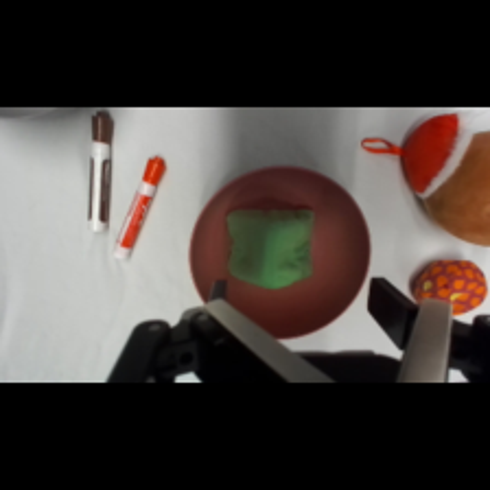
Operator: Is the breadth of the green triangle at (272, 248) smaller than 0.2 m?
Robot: yes
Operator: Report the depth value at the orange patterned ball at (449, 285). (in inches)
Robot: roughly 11.2 in
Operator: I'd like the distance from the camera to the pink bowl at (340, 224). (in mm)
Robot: roughly 276 mm
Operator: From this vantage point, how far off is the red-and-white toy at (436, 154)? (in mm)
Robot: roughly 250 mm
